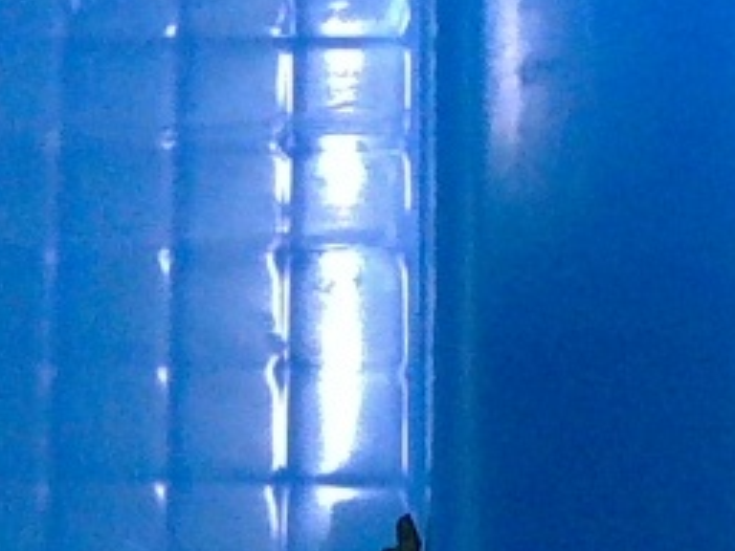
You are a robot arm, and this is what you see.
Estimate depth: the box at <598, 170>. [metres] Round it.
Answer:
about 0.06 metres
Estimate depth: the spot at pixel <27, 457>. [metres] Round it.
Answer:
about 0.21 metres
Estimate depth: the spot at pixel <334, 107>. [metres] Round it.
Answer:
about 0.22 metres
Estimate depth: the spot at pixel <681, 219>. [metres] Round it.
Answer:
about 0.06 metres
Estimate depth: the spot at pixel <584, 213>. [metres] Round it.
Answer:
about 0.06 metres
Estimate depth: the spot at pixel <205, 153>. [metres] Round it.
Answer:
about 0.22 metres
